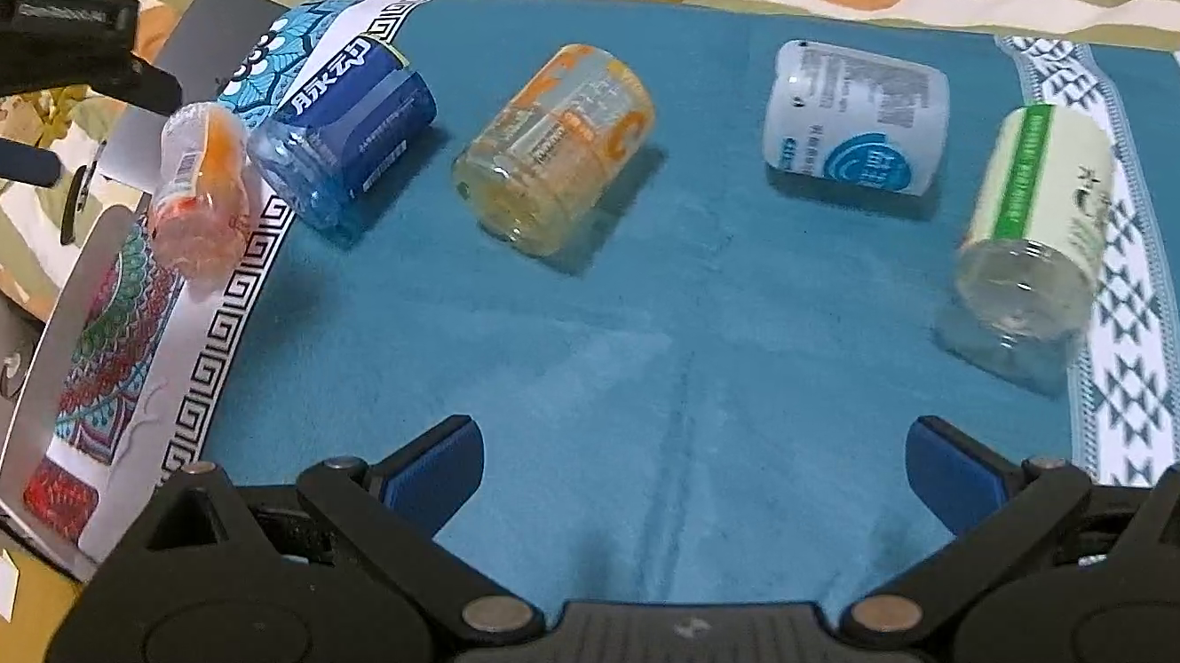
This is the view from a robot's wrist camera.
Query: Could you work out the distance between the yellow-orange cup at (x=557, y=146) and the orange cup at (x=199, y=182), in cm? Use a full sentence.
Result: A string stretched from the yellow-orange cup at (x=557, y=146) to the orange cup at (x=199, y=182) would measure 19.1 cm.
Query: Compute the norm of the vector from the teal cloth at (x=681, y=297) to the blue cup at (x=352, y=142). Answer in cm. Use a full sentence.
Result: A string stretched from the teal cloth to the blue cup at (x=352, y=142) would measure 16.9 cm.
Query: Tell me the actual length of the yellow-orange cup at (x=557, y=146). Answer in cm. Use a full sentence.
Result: The span of the yellow-orange cup at (x=557, y=146) along its longest direction is 9.7 cm.
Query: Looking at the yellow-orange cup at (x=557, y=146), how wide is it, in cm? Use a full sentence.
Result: Width-wise, the yellow-orange cup at (x=557, y=146) comes in at 5.6 cm.
